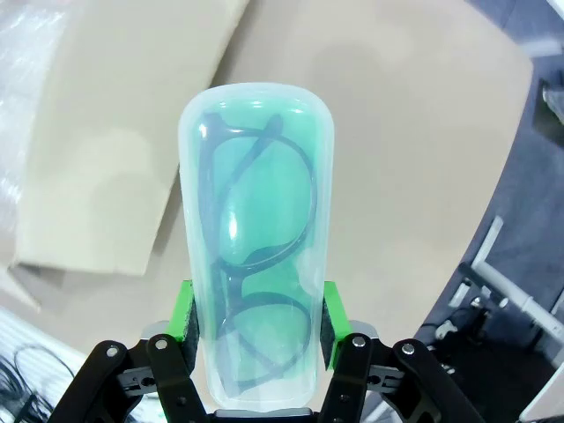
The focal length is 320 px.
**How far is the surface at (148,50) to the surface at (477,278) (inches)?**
Best guess: 60 inches.

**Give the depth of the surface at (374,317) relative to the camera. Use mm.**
It's 359 millimeters away.

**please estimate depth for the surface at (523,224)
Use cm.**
132 centimeters, roughly.

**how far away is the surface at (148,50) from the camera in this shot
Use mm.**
That's 203 millimeters.

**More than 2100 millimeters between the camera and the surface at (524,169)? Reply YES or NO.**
NO

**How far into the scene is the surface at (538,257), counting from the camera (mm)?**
Somewhere near 1397 millimeters.

